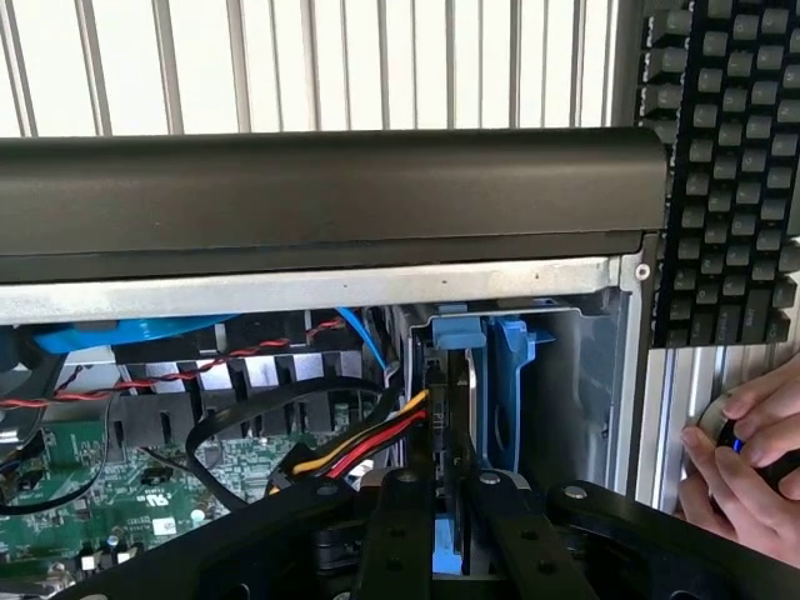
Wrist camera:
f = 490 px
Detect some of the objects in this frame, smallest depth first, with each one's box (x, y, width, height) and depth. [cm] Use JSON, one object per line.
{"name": "blue plastic drive bracket", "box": [431, 304, 55, 46], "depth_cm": 15.7}
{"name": "blue plastic drive bracket", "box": [482, 316, 72, 155], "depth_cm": 18.6}
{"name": "black cable", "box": [185, 376, 196, 135], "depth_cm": 21.7}
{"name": "black computer keyboard", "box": [639, 0, 161, 348], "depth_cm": 28.1}
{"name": "black cable", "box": [0, 395, 118, 121], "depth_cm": 28.1}
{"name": "green circuit board", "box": [0, 421, 330, 157], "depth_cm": 30.8}

